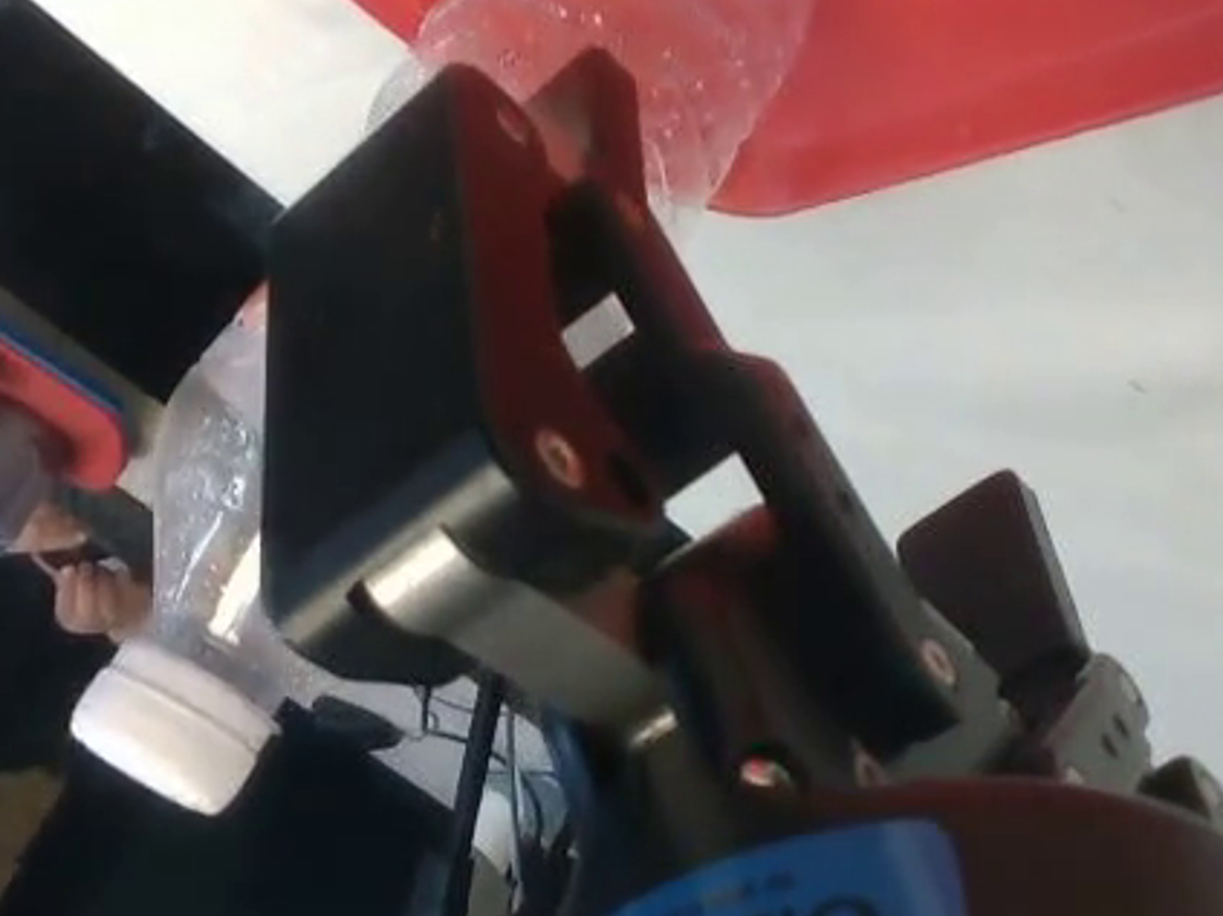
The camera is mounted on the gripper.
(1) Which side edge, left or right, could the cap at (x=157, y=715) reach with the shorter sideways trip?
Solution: Left
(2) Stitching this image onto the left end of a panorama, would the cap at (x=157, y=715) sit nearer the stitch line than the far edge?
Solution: No
